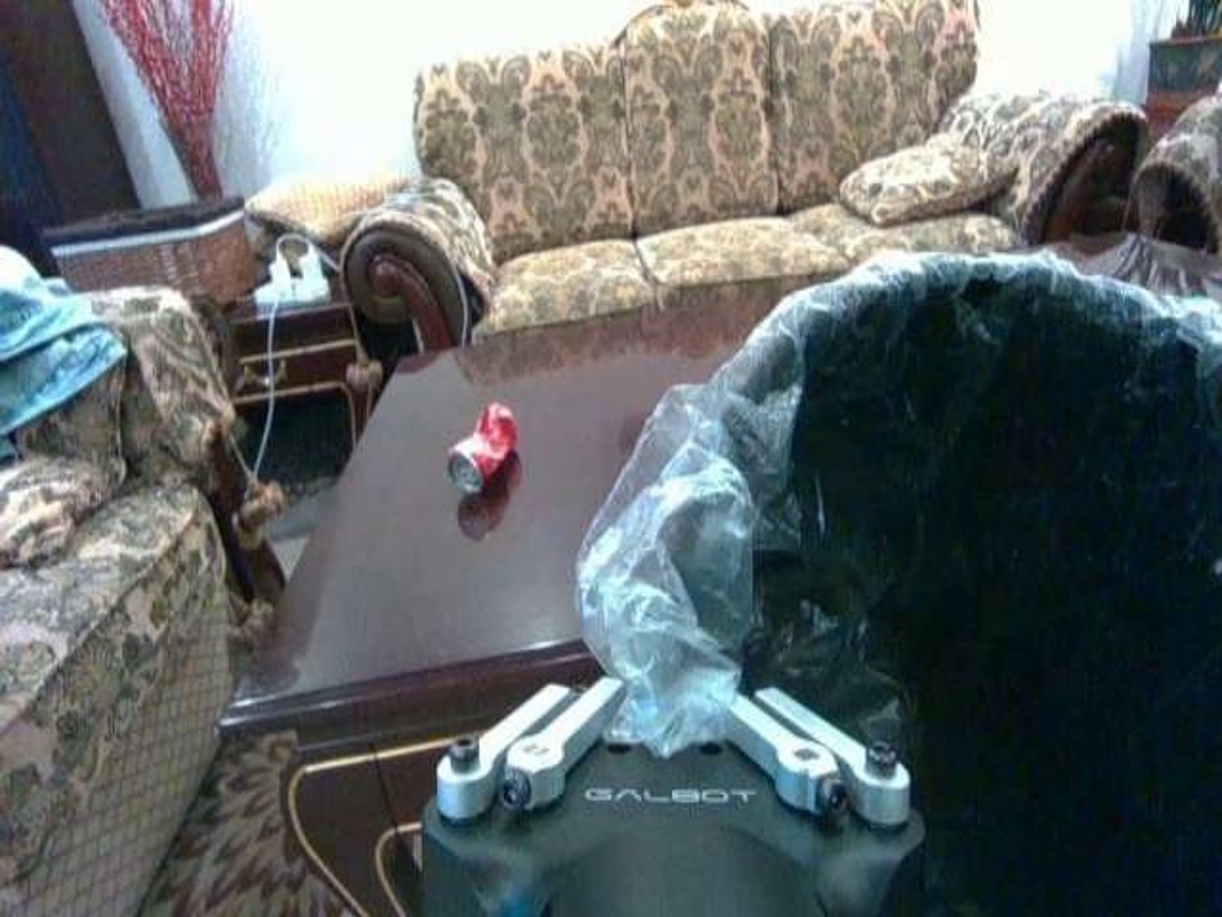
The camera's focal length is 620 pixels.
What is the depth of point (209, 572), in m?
1.100
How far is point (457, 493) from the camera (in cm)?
85.8
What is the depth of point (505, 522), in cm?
79.3
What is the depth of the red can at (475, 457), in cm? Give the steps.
Actual size ≈ 11.8 cm
Edges: (456, 483), (510, 414)
Size in the image = √((510 − 456)² + (483 − 414)²) = 88 px
Distance = focal length × actual size / size in the image = 620 × 11.8 / 88 = 83.1 cm
